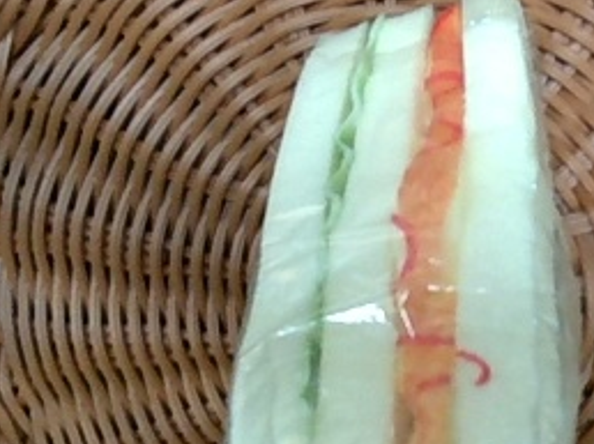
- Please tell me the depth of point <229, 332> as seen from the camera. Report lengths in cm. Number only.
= 22.3
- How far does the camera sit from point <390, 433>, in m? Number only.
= 0.127
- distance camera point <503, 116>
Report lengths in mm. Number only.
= 149
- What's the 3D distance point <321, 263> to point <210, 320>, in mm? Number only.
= 85
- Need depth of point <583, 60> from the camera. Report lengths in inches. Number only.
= 7.7
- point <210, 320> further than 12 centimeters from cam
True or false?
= true
